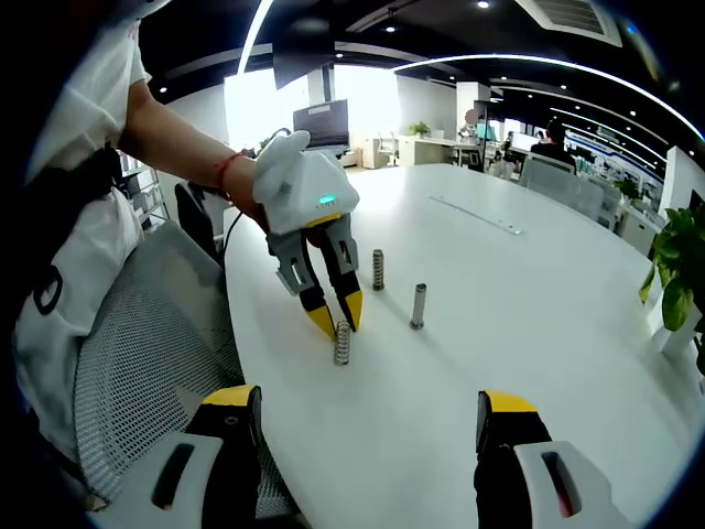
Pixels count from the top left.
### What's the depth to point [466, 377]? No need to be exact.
21 centimetres

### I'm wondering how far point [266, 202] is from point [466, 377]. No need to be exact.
24 centimetres

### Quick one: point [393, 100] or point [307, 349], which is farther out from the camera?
point [393, 100]

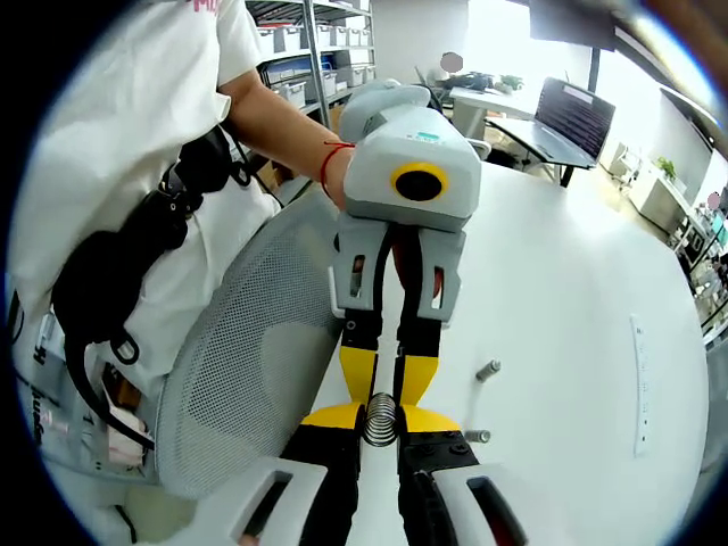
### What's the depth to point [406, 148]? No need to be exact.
9 centimetres

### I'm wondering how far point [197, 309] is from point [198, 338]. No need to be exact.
4 centimetres

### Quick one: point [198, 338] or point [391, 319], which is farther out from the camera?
point [391, 319]

